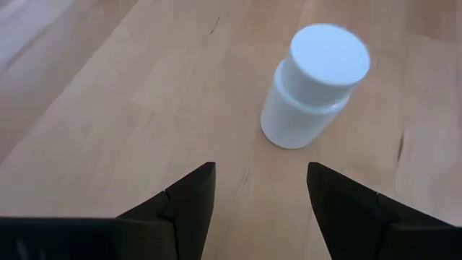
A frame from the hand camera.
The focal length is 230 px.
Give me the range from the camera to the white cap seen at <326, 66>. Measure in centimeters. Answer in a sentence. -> That's 9.9 cm.
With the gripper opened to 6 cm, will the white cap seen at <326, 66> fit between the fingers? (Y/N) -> Y
